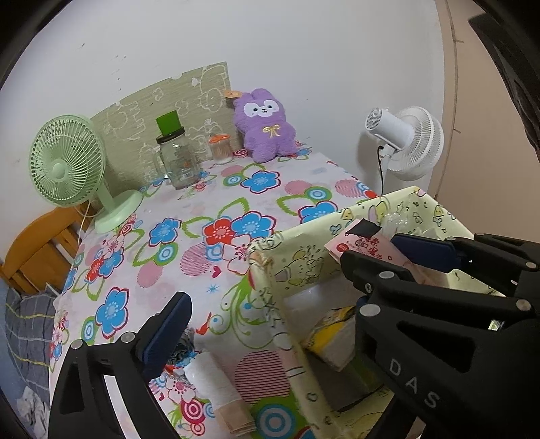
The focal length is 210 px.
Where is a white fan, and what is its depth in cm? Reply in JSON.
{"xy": [412, 142], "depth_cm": 51.6}
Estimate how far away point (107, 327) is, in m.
0.218
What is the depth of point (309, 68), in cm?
47.8
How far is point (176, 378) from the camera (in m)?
0.170
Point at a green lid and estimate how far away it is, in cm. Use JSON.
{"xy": [168, 123], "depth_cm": 36.6}
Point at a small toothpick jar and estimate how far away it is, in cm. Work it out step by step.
Position in the image: (221, 149)
Opposite edges: (210, 151), (231, 146)
Span in the image = √((231 − 210)² + (151 − 146)²) = 22 px
True span ≈ 5.5 cm
Depth = focal length × true span / span in the image = 210 × 5.5 / 22 = 52.5 cm
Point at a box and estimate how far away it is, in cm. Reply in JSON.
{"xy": [304, 250], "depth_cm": 17.5}
